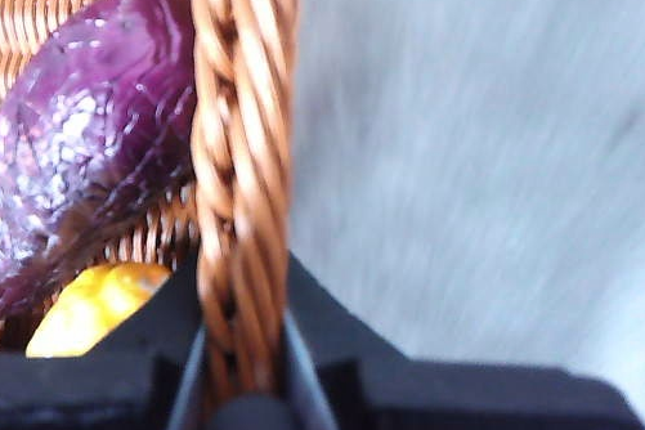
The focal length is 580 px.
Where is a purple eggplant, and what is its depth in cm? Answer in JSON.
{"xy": [88, 140], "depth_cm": 13.0}
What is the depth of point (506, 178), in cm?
19.0
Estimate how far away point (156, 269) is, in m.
0.15
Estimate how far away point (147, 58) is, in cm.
12.7
